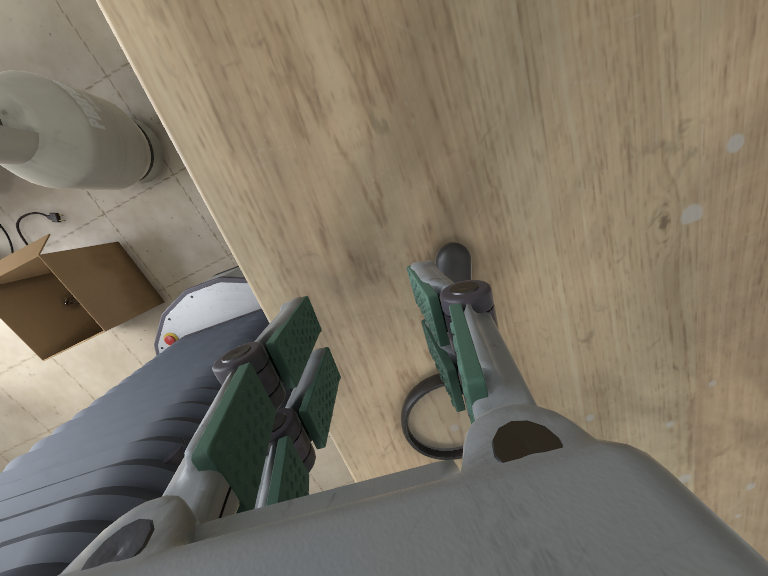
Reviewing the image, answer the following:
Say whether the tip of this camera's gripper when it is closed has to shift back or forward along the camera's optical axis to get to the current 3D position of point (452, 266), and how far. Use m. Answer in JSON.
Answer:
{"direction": "forward", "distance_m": 0.052}

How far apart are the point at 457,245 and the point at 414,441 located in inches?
6.58

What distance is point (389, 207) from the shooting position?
0.183 m

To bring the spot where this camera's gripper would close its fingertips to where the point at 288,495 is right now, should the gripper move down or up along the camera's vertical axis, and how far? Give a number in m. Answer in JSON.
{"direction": "down", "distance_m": 0.033}

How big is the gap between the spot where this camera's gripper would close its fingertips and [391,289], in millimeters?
79

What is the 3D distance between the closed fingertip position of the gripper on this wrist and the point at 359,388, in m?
0.117

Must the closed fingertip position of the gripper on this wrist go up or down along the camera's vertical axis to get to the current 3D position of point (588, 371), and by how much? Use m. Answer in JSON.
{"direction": "down", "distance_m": 0.046}

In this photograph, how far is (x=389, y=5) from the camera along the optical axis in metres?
0.150

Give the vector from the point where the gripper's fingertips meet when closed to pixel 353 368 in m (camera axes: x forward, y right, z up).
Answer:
(0.094, -0.019, -0.040)

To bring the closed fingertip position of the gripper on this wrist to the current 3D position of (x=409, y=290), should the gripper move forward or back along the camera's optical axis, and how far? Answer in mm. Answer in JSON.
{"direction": "forward", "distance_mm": 75}

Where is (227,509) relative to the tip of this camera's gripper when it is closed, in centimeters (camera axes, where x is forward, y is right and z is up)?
(-7.4, -2.4, -1.8)

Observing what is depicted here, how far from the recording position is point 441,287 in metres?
0.097

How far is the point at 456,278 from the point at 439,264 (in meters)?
0.015

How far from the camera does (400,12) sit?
0.497 ft

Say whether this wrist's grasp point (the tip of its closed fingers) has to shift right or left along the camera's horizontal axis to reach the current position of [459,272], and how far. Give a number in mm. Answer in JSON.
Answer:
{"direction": "right", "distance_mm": 55}

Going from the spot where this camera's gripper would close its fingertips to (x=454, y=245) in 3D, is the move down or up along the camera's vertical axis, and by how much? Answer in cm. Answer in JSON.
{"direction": "up", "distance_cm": 5.2}

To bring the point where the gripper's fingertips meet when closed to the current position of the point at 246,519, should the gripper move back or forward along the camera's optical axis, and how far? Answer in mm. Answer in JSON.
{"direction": "back", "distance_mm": 87}

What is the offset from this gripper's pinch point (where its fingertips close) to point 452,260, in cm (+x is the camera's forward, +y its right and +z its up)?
(5.1, 5.0, 4.2)

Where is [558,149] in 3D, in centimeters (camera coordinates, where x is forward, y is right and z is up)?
(17.6, 11.2, 8.9)
